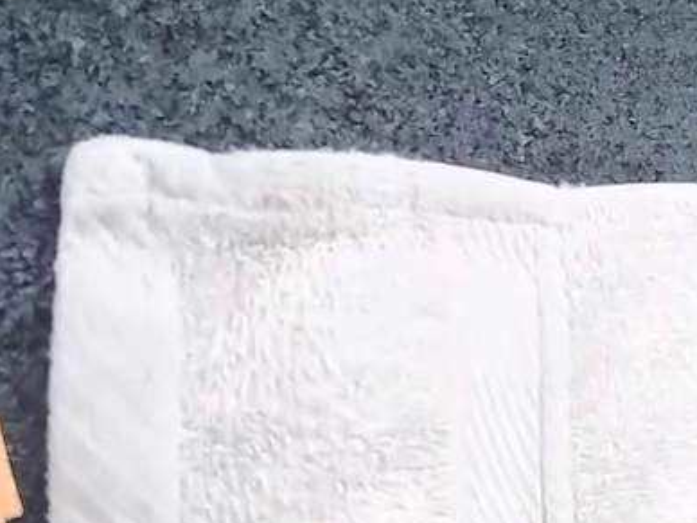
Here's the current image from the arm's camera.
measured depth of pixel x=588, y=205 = 177 millimeters
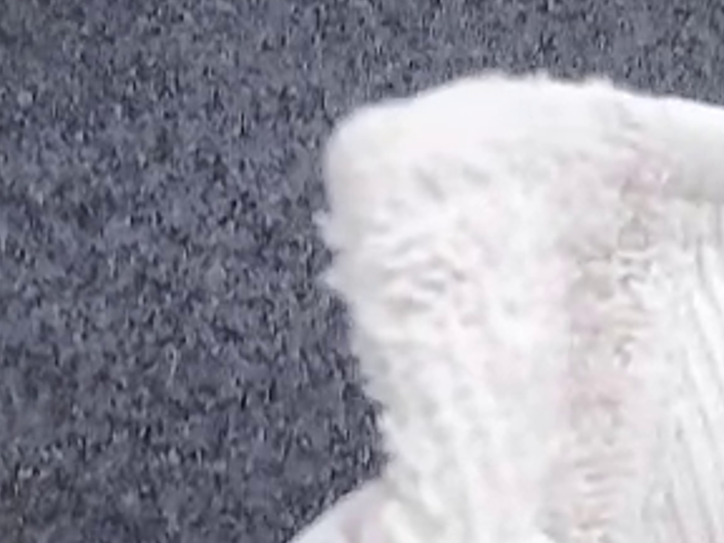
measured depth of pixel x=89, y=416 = 222 millimeters
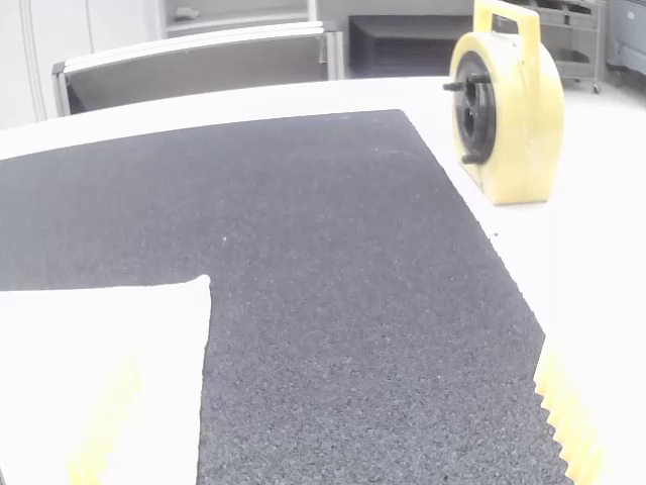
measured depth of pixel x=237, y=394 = 358 millimeters
